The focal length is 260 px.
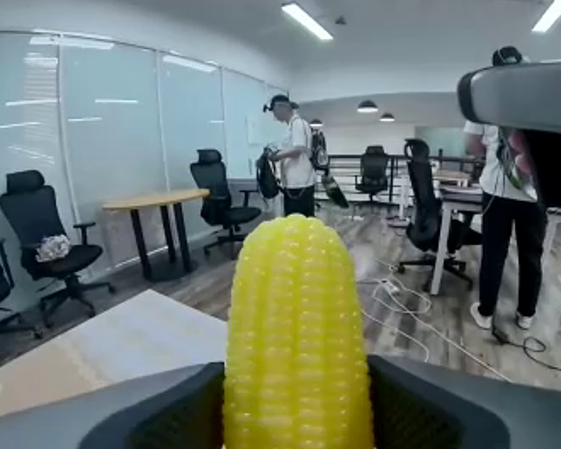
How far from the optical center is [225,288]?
6.684ft

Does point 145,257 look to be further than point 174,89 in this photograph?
No

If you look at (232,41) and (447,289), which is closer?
(447,289)

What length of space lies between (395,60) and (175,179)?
160.83 inches

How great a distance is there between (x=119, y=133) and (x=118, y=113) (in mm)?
205

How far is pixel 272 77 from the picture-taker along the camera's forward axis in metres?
4.391

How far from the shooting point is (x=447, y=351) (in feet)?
3.769

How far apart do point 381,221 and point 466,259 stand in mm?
1597

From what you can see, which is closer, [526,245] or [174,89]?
[526,245]

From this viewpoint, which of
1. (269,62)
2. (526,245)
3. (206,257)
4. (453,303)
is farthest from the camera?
(269,62)

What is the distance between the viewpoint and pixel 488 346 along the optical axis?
1.111 meters

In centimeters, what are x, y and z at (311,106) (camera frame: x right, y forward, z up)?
(63.2, 502.9, 243.6)

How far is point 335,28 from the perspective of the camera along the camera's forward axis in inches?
159.80

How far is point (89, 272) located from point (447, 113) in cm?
634.7

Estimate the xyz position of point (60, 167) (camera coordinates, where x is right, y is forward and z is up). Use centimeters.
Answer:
(-190.7, 183.7, 51.6)

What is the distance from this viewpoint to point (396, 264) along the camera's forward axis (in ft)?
7.441

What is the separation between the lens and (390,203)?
4.911 metres

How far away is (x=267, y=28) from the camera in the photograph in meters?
3.756

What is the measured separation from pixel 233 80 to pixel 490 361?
166.52 inches

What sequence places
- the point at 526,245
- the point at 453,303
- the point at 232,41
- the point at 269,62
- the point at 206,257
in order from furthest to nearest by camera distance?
the point at 269,62
the point at 232,41
the point at 206,257
the point at 453,303
the point at 526,245

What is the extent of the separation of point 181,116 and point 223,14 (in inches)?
70.50

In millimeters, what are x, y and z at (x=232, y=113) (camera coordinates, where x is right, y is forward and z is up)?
(-714, 3616, 1642)

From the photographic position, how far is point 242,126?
151.41 inches
